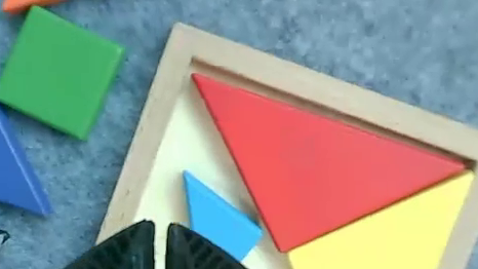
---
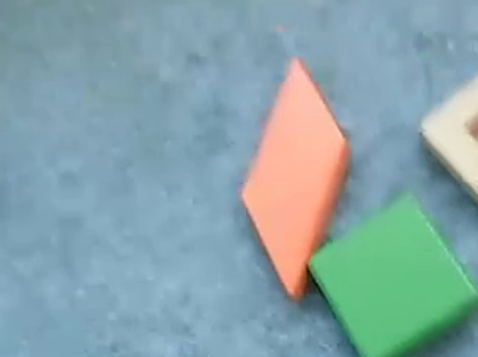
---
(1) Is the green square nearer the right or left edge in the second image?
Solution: Right
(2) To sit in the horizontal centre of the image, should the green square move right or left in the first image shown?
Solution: Right
